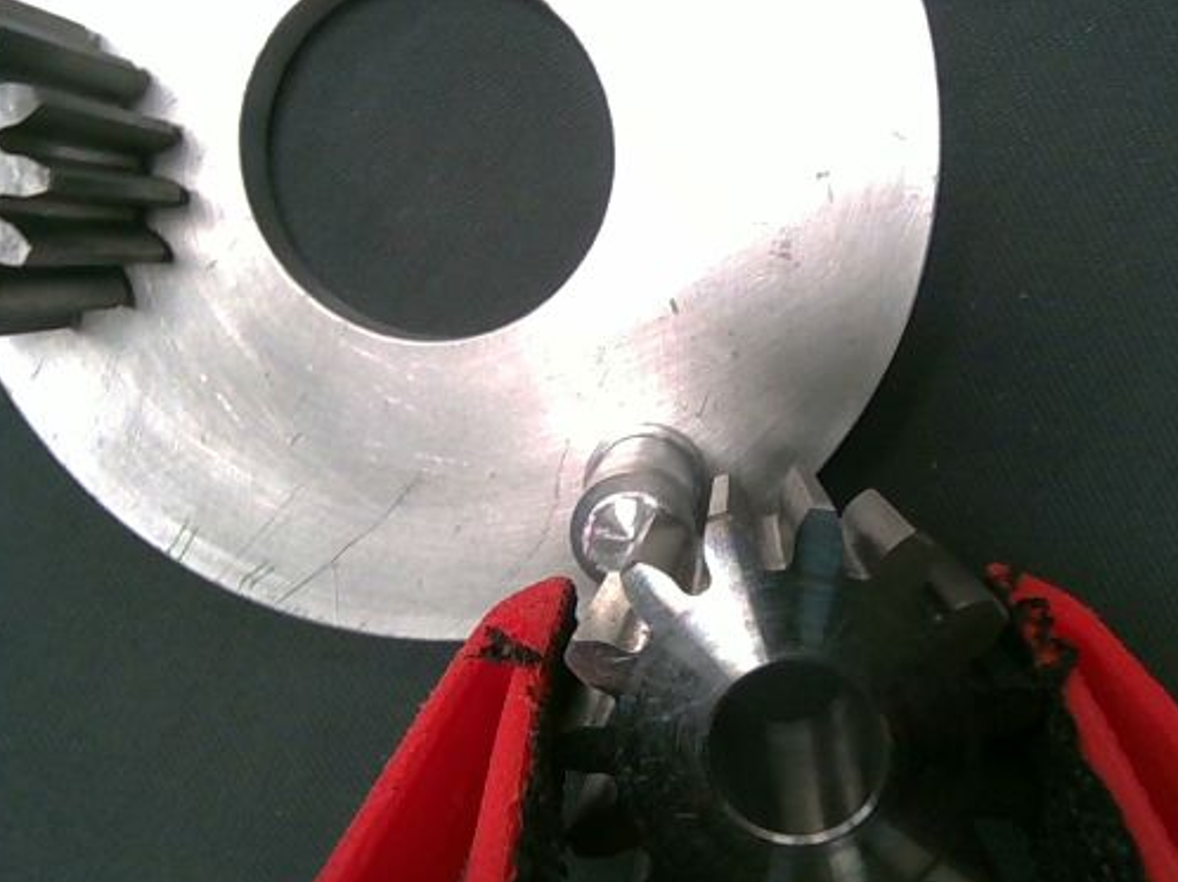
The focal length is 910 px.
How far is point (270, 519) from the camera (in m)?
0.128
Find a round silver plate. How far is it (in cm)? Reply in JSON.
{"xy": [363, 478], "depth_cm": 12.8}
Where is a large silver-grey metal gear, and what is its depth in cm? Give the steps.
Pixel: (777, 729)
Edges: (588, 697), (982, 715)
Apparent size = sqrt((982 - 588)^2 + (715 - 697)^2) = 394 px
True size: about 3.5 cm
Distance = focal length * true size / apparent size = 910 * 3.5 / 394 = 8.1 cm
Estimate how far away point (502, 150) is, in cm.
12.8
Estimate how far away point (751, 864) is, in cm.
7.3
